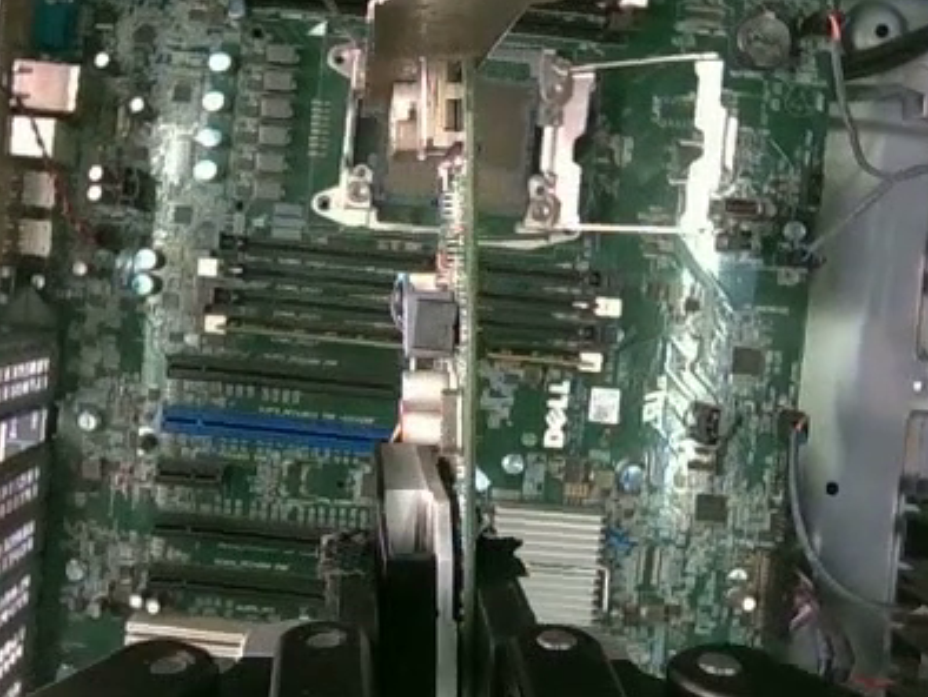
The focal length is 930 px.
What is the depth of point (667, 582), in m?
0.358
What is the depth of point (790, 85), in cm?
35.5
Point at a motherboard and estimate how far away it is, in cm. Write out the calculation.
Position in the image: (236, 250)
Edges: (29, 269), (802, 329)
Size in the image = sqrt((802 - 29)^2 + (329 - 269)^2) = 775 px
Physical size ≈ 29.7 cm
Depth = focal length * physical size / size in the image = 930 * 29.7 / 775 = 35.6 cm
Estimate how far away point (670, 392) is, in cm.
35.7
